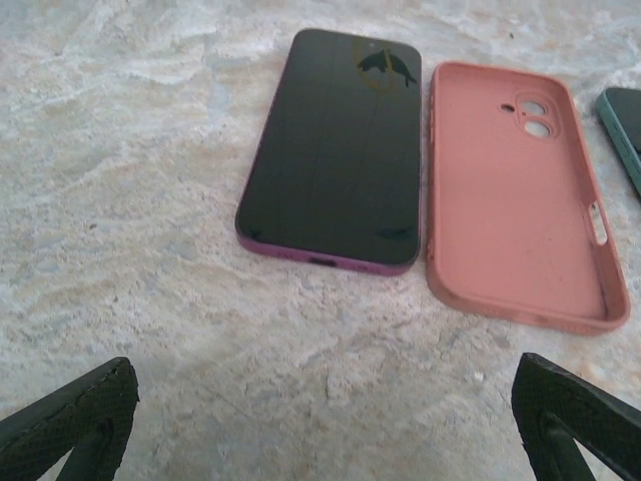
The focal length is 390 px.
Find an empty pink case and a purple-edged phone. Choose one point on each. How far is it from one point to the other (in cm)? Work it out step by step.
Empty pink case: at (511, 201), depth ≈ 17.2 cm
Purple-edged phone: at (336, 150), depth ≈ 17.1 cm
Difference across the image ≈ 8.0 cm
Depth difference = 17.2 - 17.1 = 0.1 cm
Distance = √(difference across the image² + depth difference²) = √(8.0² + 0.1²) = 8.0 cm
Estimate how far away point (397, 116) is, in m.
0.19
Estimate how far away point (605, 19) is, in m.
0.29
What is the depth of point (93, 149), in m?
0.17
